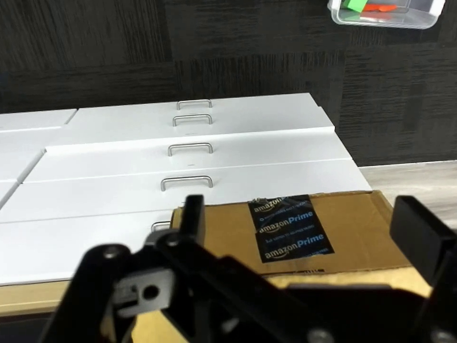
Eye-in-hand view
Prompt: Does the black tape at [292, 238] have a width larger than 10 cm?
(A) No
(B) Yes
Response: A

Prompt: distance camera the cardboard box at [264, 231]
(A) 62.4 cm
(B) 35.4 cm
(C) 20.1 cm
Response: B

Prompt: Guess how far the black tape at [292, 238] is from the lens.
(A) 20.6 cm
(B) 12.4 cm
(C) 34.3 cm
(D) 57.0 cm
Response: C

